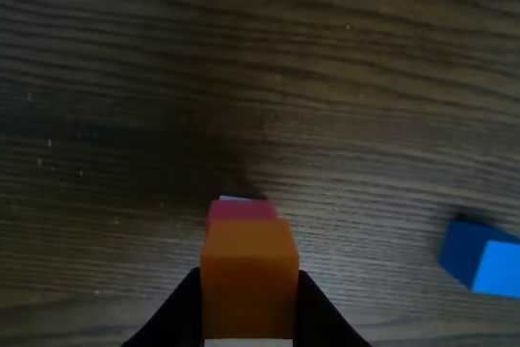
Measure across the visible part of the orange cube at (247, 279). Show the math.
Physical size ~ 2.6 cm
Edge pixels: (201, 279), (297, 279)
Size in pixels = 297 - 201 = 96 px
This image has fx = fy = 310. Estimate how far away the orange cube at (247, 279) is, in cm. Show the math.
Depth = focal length * physical size / size in pixels = 310 * 2.6 / 96 = 8.4 cm
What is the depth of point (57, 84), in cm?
14.6
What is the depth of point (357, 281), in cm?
17.0
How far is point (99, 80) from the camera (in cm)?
14.6
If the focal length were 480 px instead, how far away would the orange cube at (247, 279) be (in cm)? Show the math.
Depth = focal length * physical size / size in pixels = 480 * 2.6 / 96 = 13.0 cm
